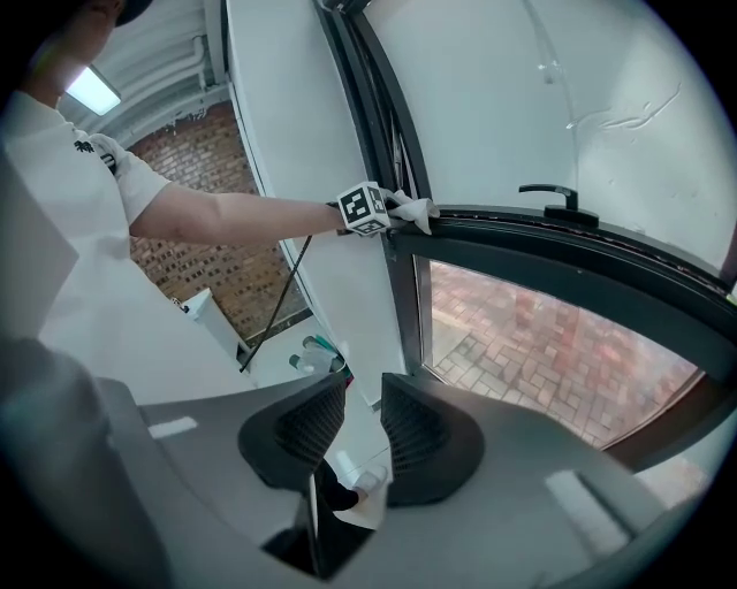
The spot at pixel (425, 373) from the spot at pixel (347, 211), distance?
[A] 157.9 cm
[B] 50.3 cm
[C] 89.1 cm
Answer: [C]
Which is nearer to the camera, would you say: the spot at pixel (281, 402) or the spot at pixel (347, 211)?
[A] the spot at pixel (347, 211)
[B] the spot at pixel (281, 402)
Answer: [B]
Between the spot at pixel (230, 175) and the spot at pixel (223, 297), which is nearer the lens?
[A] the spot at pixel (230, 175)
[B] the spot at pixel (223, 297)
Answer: [A]
